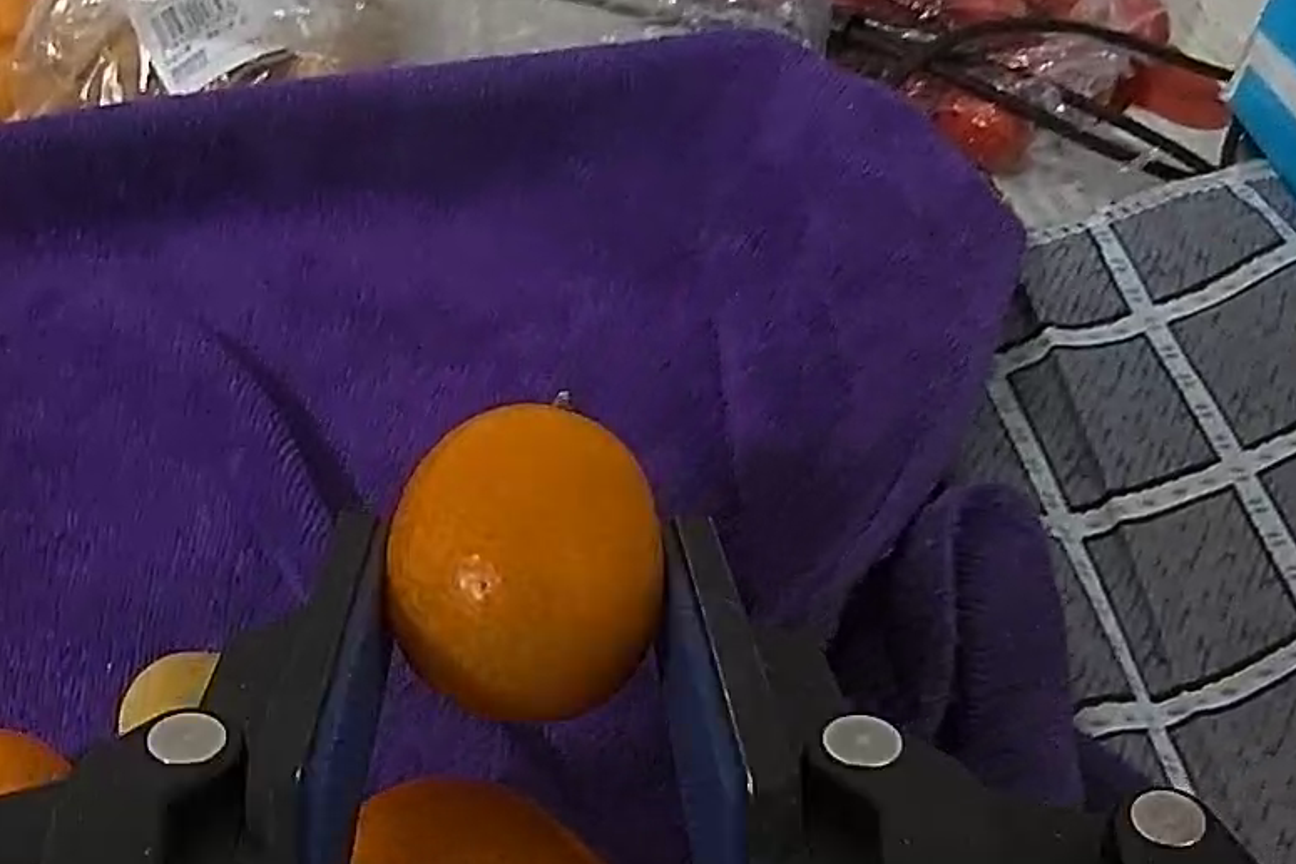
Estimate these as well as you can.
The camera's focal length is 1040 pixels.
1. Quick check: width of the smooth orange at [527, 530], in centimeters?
2.9 cm
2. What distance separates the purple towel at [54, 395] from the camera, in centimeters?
20.6 cm
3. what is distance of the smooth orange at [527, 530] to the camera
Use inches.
4.1 in
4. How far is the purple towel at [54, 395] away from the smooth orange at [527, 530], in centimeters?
14.4 cm
